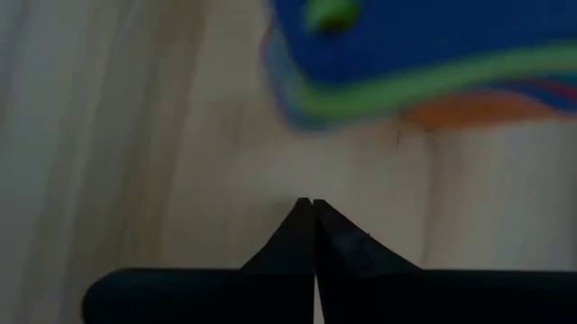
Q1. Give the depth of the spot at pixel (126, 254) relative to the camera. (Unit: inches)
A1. 3.6

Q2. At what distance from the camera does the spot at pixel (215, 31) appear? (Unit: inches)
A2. 4.1

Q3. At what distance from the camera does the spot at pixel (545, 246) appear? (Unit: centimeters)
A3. 17.0

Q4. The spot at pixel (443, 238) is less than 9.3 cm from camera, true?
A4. No

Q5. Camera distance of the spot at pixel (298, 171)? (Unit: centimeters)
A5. 11.1

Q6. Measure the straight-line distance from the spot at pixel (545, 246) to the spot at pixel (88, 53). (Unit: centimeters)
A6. 24.2

